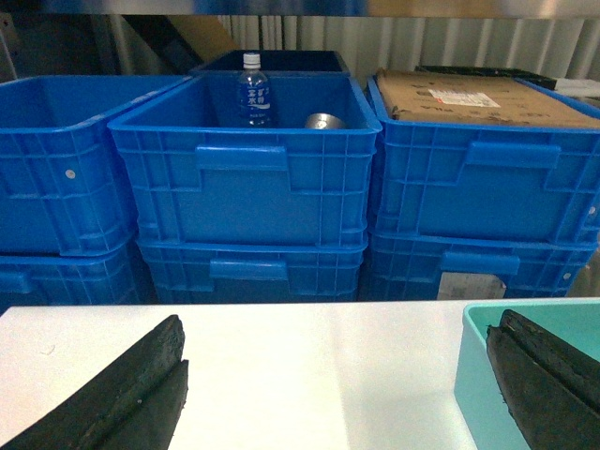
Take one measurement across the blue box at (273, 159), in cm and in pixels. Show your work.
True size ≈ 29.0 cm
Opposite edges: (122, 156), (370, 162)
Apparent size = sqrt((370 - 122)^2 + (162 - 156)^2) = 248 px
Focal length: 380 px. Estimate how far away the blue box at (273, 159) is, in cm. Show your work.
Depth = focal length * true size / apparent size = 380 * 29.0 / 248 = 44.4 cm
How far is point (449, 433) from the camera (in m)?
0.34
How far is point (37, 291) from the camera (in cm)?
50.9
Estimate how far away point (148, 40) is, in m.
1.15
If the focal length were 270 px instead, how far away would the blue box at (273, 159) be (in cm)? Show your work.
Depth = focal length * true size / apparent size = 270 * 29.0 / 248 = 31.6 cm
